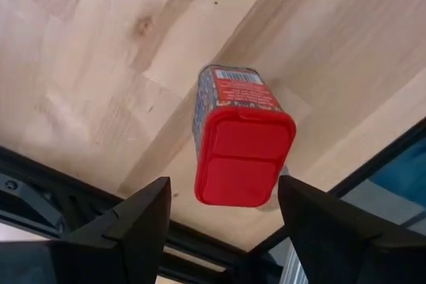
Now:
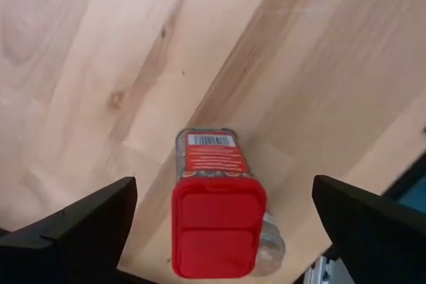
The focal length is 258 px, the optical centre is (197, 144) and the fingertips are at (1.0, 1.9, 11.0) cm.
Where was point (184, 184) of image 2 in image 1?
[220, 111]
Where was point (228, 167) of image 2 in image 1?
[260, 101]
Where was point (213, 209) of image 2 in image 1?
[244, 138]
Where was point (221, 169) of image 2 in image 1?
[254, 102]
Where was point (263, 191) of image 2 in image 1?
[294, 125]
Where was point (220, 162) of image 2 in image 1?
[252, 96]
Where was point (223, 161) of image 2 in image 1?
[254, 96]
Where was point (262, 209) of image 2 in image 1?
[289, 143]
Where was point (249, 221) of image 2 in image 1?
[276, 153]
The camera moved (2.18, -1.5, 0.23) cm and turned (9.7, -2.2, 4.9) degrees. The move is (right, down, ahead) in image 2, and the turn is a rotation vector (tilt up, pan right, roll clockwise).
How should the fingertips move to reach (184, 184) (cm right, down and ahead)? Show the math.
Same point in image 1: (220, 111)
Lens distortion: small
Corrected for the turn = (220, 111) rotated by (-9.7, 2.2, -4.9) degrees = (229, 153)
Disparity in x = 229 - 184 = 45 px
Pixels from centre = 229 - 197 = 32 px
Depth = (focal length * move right - pixels from centre * move ahead) / disparity = (258 * 2.18 - 32 * 0.23) / 45 = (562.44 - 7.36) / 45 = 555.08 / 45 = 12.3 cm
Right of the camera = (x - centre x) * depth / focal length = (184 - 197) * 12.3 / 258 = -0.6 cm
Down from the camera = (y - centre y) * depth / focal length = (184 - 144) * 12.3 / 258 = 1.9 cm
Offset = (right, down, depth) - fingertips = (-0.6, 1.9, 12.3) - (1.0, 1.9, 11.0) = (-1.6, 0.0, 1.3) cm
Between the fingers? maybe
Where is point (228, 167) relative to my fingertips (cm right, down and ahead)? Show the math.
Same point in image 1: (260, 101)
Lens distortion: small
Corrected for the turn = (260, 101) rotated by (-9.7, 2.2, -4.9) degrees = (268, 139)
Disparity in x = 268 - 228 = 40 px
Pixels from centre = 268 - 197 = 71 px
Depth = (focal length * move right - pixels from centre * move ahead) / disparity = (258 * 2.18 - 71 * 0.23) / 40 = (562.44 - 16.33) / 40 = 546.11 / 40 = 13.7 cm
Right of the camera = (x - centre x) * depth / focal length = (228 - 197) * 13.7 / 258 = 1.6 cm
Down from the camera = (y - centre y) * depth / focal length = (167 - 144) * 13.7 / 258 = 1.2 cm
Offset = (right, down, depth) - fingertips = (1.6, 1.2, 13.7) - (1.0, 1.9, 11.0) = (0.6, -0.7, 2.7) cm
Between the fingers? no
